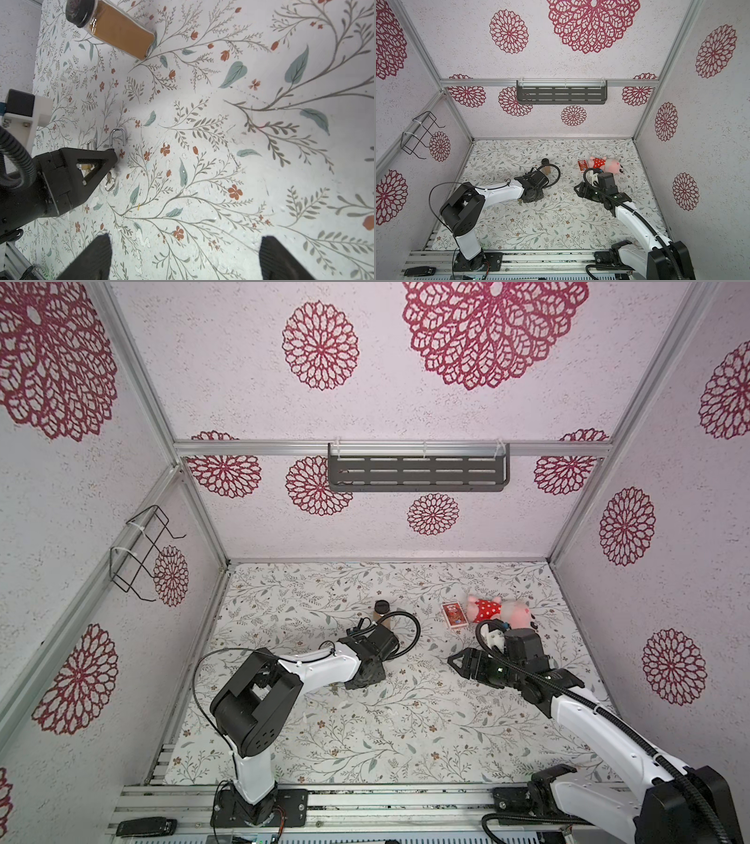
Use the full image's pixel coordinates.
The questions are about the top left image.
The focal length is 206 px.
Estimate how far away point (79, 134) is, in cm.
41.7
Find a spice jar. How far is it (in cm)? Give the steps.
Position in the image: (113, 26)
Endpoints: (99, 39), (117, 7)
Size in the image = sqrt((117 - 99)^2 + (39 - 7)^2) = 37 px
Actual size ≈ 4.3 cm
Depth = focal length * actual size / size in the image = 206 * 4.3 / 37 = 23.9 cm
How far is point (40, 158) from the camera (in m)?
0.22
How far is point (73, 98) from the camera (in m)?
0.45
